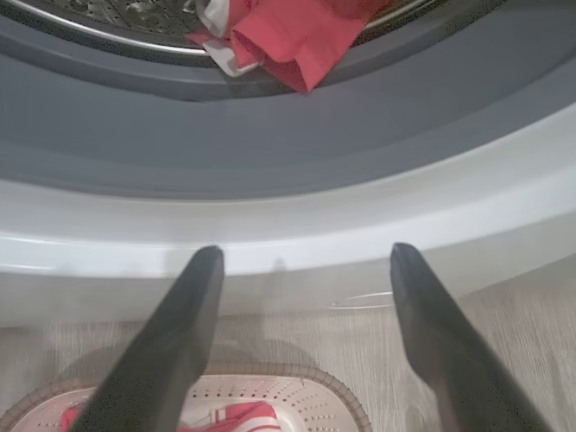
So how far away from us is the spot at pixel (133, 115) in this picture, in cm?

Approximately 22.0 centimeters

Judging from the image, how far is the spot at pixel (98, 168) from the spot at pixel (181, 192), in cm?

Approximately 4.0 centimeters

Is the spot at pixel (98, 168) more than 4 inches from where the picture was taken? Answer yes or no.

Yes

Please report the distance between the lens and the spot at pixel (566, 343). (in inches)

Approximately 26.3 inches

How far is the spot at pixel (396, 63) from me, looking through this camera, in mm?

Approximately 203 millimeters

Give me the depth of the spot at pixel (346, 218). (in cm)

Approximately 26.2 centimeters

